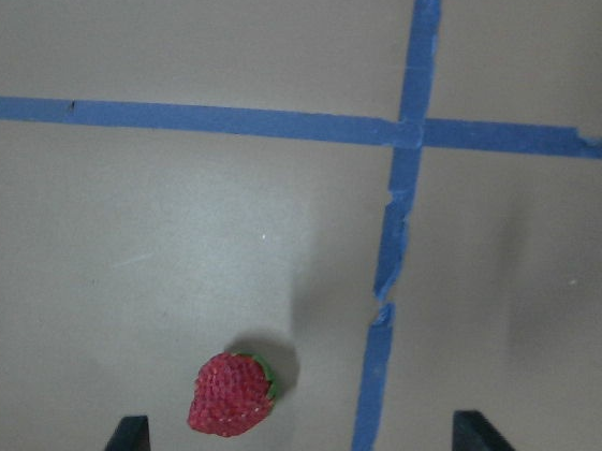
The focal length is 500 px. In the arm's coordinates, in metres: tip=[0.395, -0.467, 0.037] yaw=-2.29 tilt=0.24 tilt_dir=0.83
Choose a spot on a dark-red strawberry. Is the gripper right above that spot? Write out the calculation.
Dark-red strawberry: at (233, 387)
Going straight down, the gripper lands at: (316, 377)
Offset right in the image: about -0.027 m
Offset up in the image: about 0.003 m
Image right, in the arm's axes = (cos(yaw), sin(yaw)) = (cos(-2.29), sin(-2.29)) = (-0.659, -0.752)
Image up, in the arm's axes = (-sin(yaw), cos(yaw)) = (0.752, -0.659)
Move = offset right * image right + offset up * image up = -0.027 * (-0.659, -0.752) + 0.003 * (0.752, -0.659) = (0.020, 0.018) m
Target = tip + move = (0.395, -0.467) + (0.020, 0.018) = (0.415, -0.449) m
Length of the move = sqrt(0.020^2 + 0.018^2) = 0.027 m
Lined up (within 0.02 m)? 0.027 >= 0.02, so no
